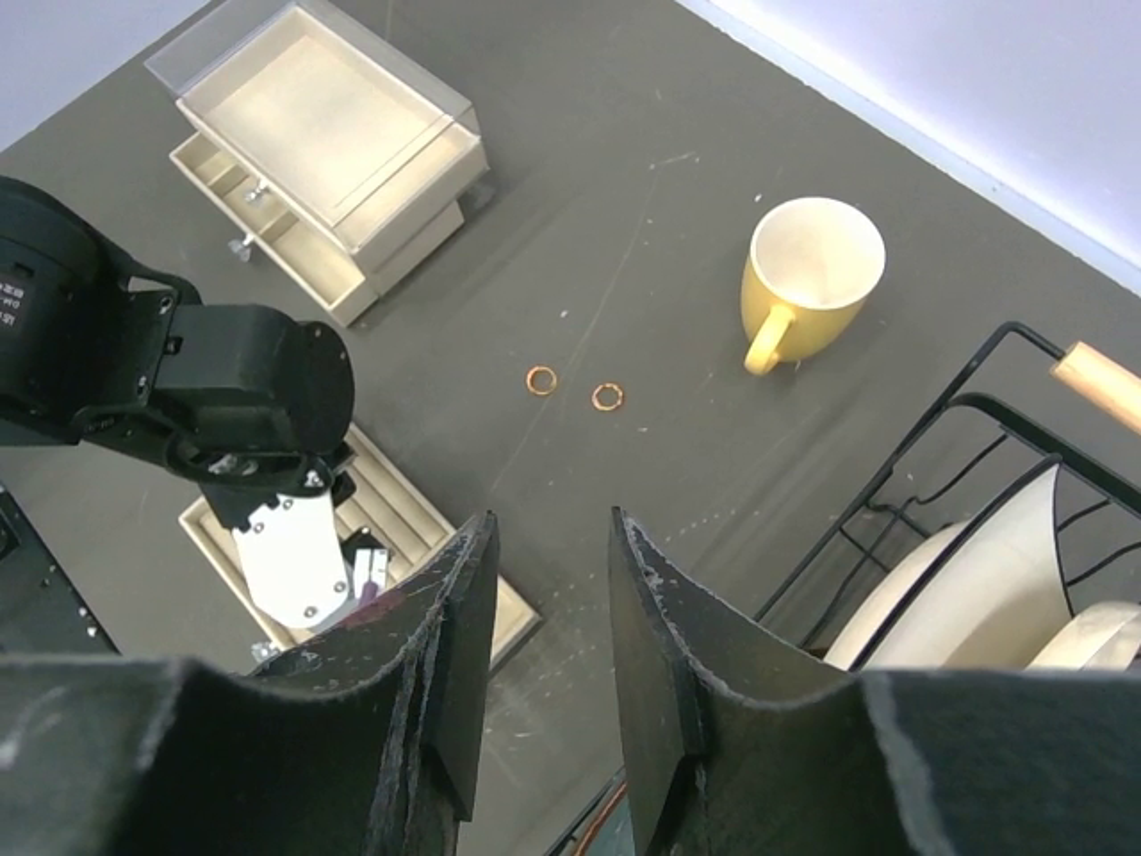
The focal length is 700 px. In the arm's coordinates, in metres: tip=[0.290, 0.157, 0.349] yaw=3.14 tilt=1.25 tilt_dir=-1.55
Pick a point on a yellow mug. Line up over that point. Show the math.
Yellow mug: at (815, 268)
Going straight down, the gripper lands at: (590, 649)
Gap right in the image ≈ 0.158 m
Gap up in the image ≈ 0.242 m
Image right, in the arm's axes = (cos(yaw), sin(yaw)) = (cos(3.14), sin(3.14)) = (-1.000, 0.002)
Image up, in the arm's axes = (-sin(yaw), cos(yaw)) = (-0.002, -1.000)
Move = gap right * image right + gap up * image up = 0.158 * (-1.000, 0.002) + 0.242 * (-0.002, -1.000) = (-0.158, -0.242) m
New position = tip + move = (0.290, 0.157) + (-0.158, -0.242) = (0.132, -0.085) m
Distance to move = sqrt((-0.158)^2 + (-0.242)^2) = 0.289 m
Lined up to begin with (within 0.02 m)? 0.289 >= 0.02, so no
